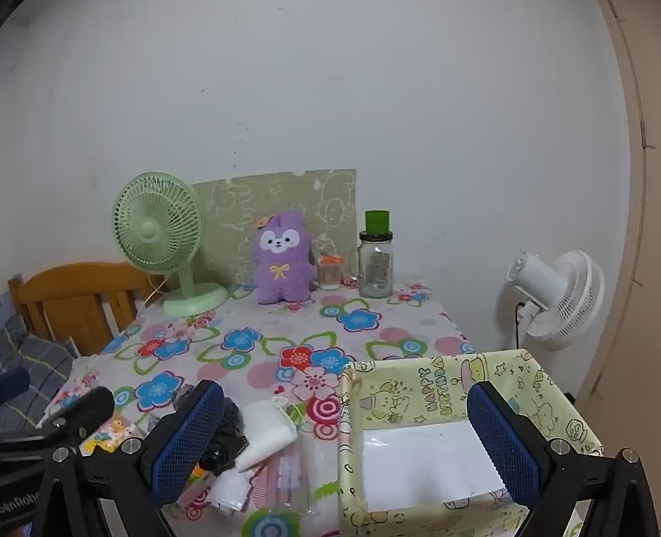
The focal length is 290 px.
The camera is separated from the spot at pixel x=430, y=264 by 30 inches.
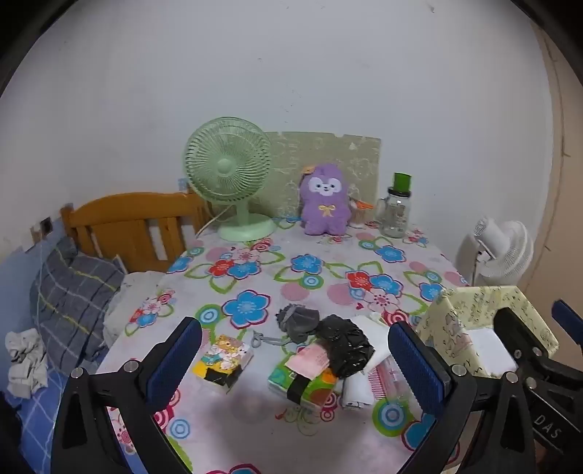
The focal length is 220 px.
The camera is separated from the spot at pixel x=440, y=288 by 16 inches.
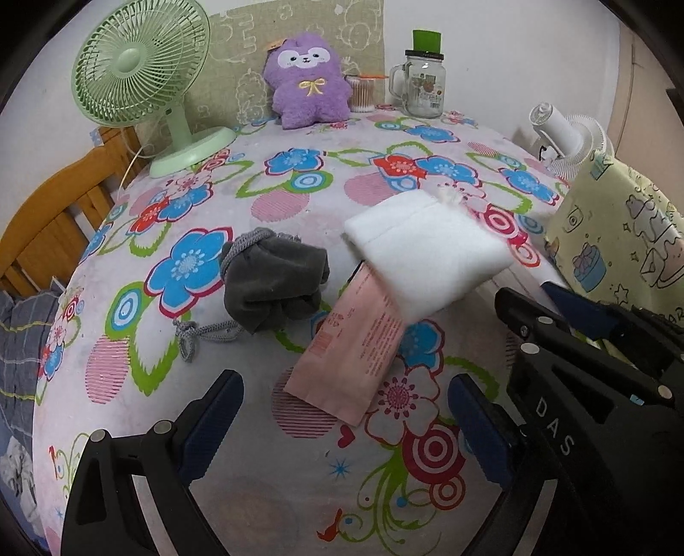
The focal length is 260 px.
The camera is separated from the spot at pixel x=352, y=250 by 7 inches.
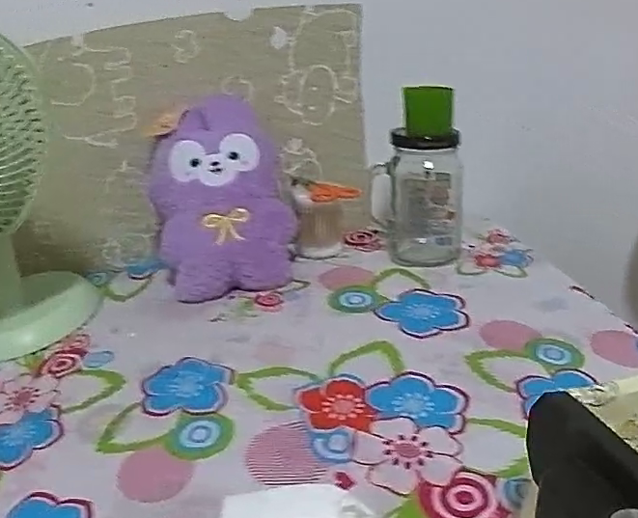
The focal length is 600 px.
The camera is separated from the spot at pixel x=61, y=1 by 23 inches.
